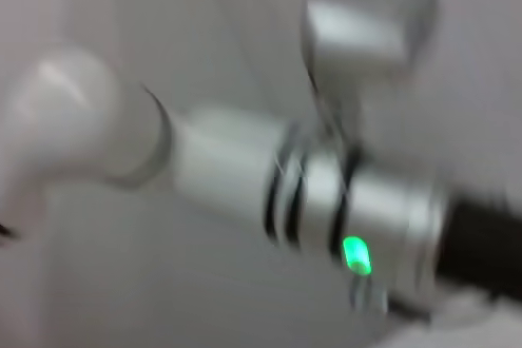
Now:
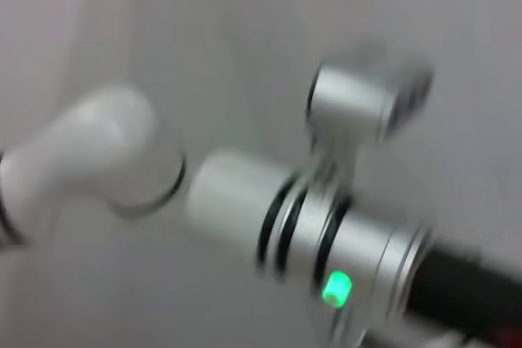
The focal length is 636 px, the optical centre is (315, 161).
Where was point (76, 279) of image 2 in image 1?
[103, 267]
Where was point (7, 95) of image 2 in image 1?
[1, 91]
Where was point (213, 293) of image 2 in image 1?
[241, 262]
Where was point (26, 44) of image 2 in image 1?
[10, 35]
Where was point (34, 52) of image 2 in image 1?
[19, 42]
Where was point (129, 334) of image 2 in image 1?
[164, 314]
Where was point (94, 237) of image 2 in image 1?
[113, 223]
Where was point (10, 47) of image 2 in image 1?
out of view
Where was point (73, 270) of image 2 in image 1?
[98, 258]
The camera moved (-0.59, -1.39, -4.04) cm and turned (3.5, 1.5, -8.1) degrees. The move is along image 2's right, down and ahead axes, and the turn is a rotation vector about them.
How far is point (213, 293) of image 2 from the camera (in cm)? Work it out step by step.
Same point in image 1: (241, 262)
Lens distortion: small
Without the rotation = (241, 262) rotated by (-3.5, -1.5, 8.1) degrees = (207, 290)
Parallax in x = 207 − 213 = -6 px, too small to triangulate
Depth ≈ 127.9 cm
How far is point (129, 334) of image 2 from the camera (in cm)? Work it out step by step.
Same point in image 1: (164, 314)
Lens distortion: small
Without the rotation = (164, 314) rotated by (-3.5, -1.5, 8.1) degrees = (120, 332)
Parallax in x = 120 − 129 = -9 px, too small to triangulate
Depth ≈ 134.5 cm
